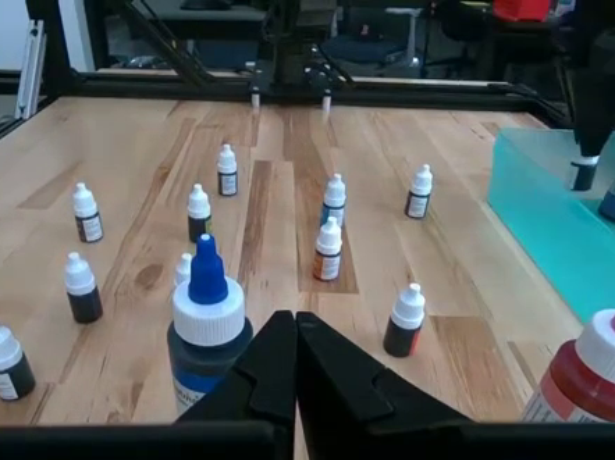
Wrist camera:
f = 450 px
delta to the blue-capped bottle seen at [212, 331] (gripper frame): left 0.027 m / down 0.030 m / forward 0.050 m
fingertips to the small white-capped bottle seen at [326, 263] along approach axis: 0.206 m
L/R of the small white-capped bottle seen at [326, 263] w.r.t. gripper: right
gripper aim correction toward the pink bottle seen at [611, 368]: right 0.113 m / down 0.036 m
forward gap from fingertips along the tool axis to the pink bottle seen at [611, 368]: 0.035 m
